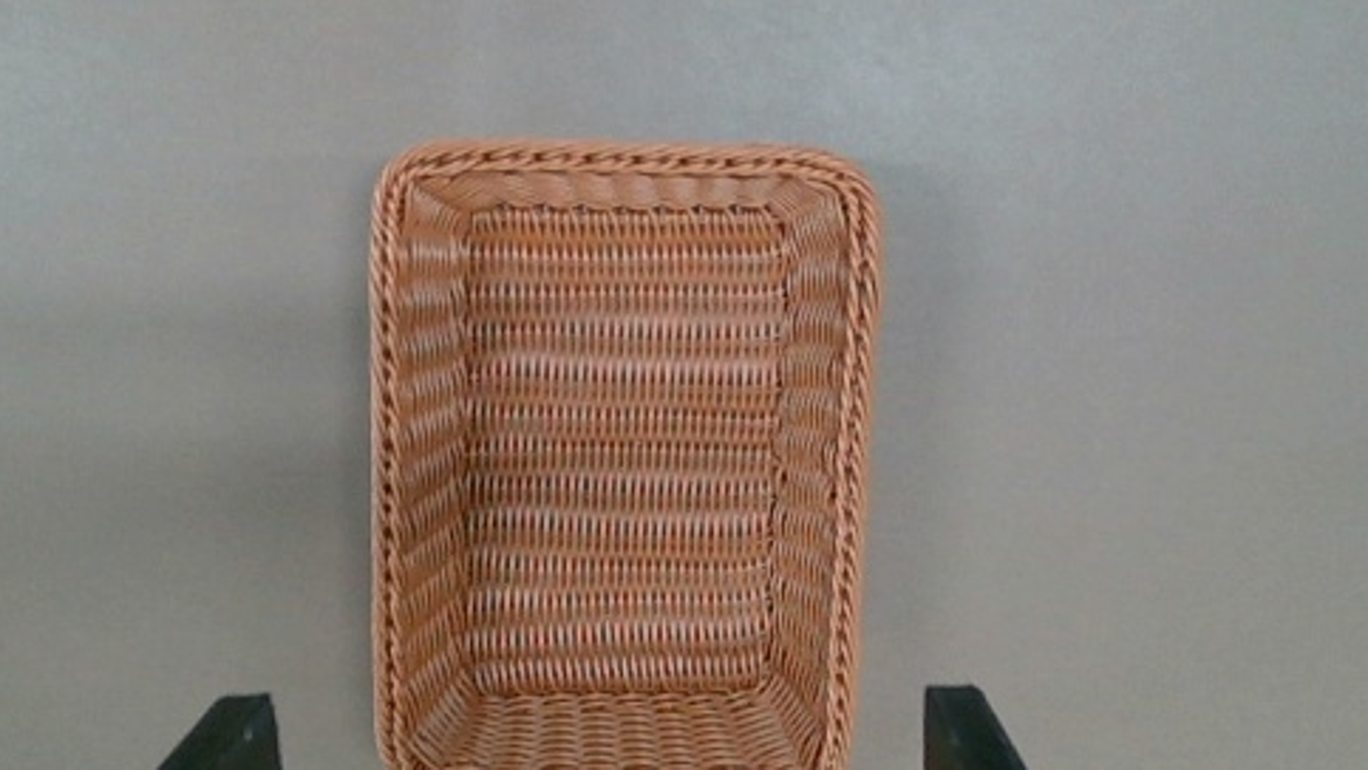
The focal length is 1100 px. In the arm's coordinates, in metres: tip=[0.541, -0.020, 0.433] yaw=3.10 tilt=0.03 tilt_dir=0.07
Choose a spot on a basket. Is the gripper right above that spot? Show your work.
Basket: at (621, 332)
Going straight down, the gripper lands at: (667, 328)
Offset right in the picture ≈ -0.025 m
Offset up in the picture ≈ -0.002 m
Picture right, in the arm's axes = (cos(yaw), sin(yaw)) = (cos(3.10), sin(3.10)) = (-0.999, 0.042)
Picture up, in the arm's axes = (-sin(yaw), cos(yaw)) = (-0.042, -0.999)
Move = offset right × picture right + offset up × picture up = -0.025 × (-0.999, 0.042) + (-0.002) × (-0.042, -0.999) = (0.025, 0.001) m
Target = tip + move = (0.541, -0.020) + (0.025, 0.001) = (0.566, -0.019) m
Distance to move = √(0.025² + 0.001²) = 0.025 m
Lined up (within 0.02 m)? 0.025 ≥ 0.02, so no
